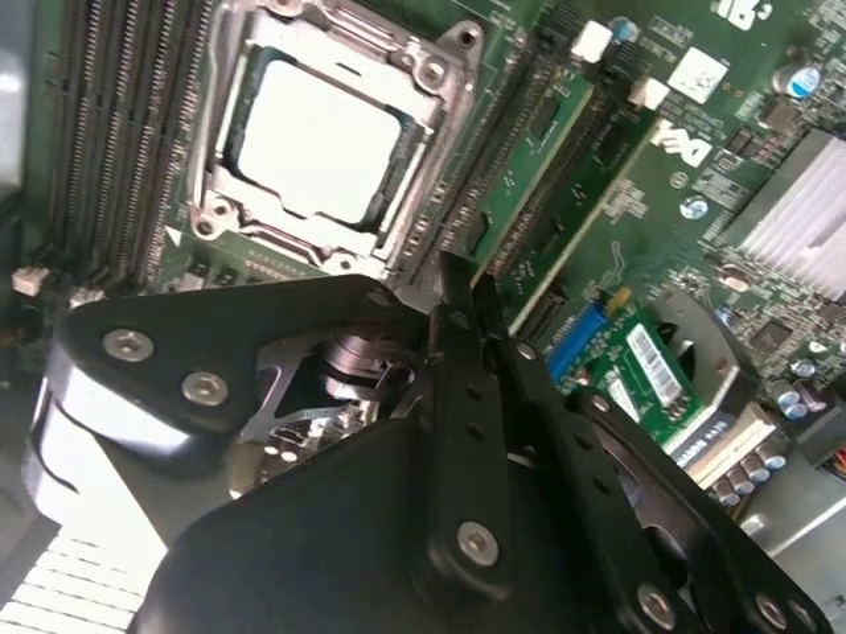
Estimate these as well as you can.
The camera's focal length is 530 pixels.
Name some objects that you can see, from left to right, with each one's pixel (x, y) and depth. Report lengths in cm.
- black memory slot: [74, 33], 15.4 cm
- black memory slot: [87, 184], 17.9 cm
- black memory slot: [118, 172], 17.7 cm
- black memory slot: [157, 35], 15.4 cm
- black memory slot: [180, 111], 16.6 cm
- green motherboard: [578, 152], 16.5 cm
- black memory slot: [603, 103], 15.8 cm
- small green circuit board: [628, 359], 16.5 cm
- cylindrical capacitor: [723, 492], 23.6 cm
- cylindrical capacitor: [739, 481], 23.1 cm
- cylindrical capacitor: [754, 468], 22.7 cm
- cylindrical capacitor: [768, 455], 22.3 cm
- cylindrical capacitor: [783, 392], 20.6 cm
- silver heat sink: [795, 226], 16.5 cm
- cylindrical capacitor: [797, 81], 14.7 cm
- cylindrical capacitor: [797, 411], 20.8 cm
- cylindrical capacitor: [804, 369], 20.5 cm
- cylindrical capacitor: [814, 402], 20.1 cm

